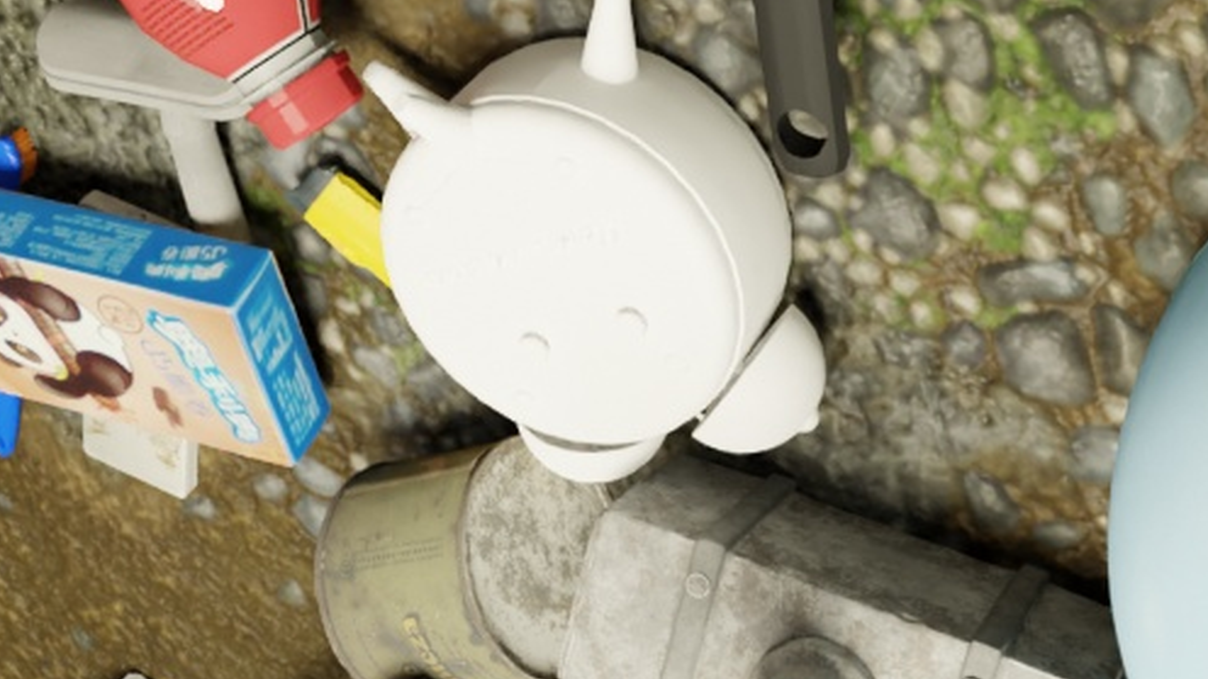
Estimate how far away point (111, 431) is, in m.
0.879
